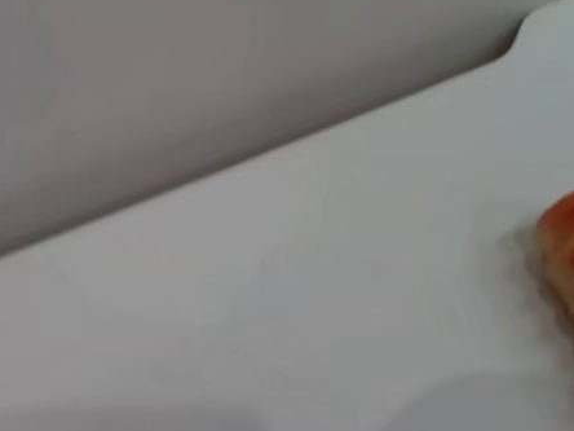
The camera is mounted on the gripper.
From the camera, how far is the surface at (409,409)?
29.0 centimeters
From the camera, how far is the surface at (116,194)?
36.6 centimeters
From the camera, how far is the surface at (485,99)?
40.8 centimeters
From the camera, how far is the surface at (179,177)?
38.3 centimeters
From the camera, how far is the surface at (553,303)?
32.9 centimeters
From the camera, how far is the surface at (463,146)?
38.4 centimeters
